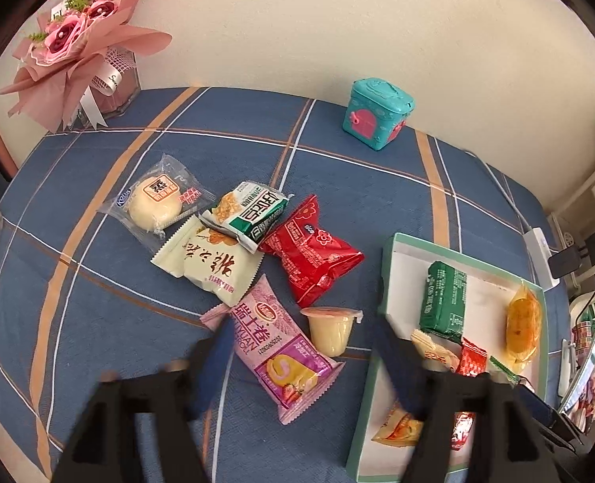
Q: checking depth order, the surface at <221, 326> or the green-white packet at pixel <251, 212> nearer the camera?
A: The surface at <221, 326>, I think.
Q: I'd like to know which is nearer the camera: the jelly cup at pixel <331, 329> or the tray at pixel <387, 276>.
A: It's the jelly cup.
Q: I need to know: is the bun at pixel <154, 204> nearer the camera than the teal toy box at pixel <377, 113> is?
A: Yes.
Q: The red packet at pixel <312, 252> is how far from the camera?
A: 18.7 centimetres from the camera.
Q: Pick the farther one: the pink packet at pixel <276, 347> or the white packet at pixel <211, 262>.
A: The white packet sits farther back.
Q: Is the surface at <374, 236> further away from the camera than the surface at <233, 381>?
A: Yes.
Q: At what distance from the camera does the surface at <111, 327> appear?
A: Approximately 16.9 centimetres.
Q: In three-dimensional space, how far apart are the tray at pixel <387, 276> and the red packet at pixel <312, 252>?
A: Roughly 7.3 centimetres.
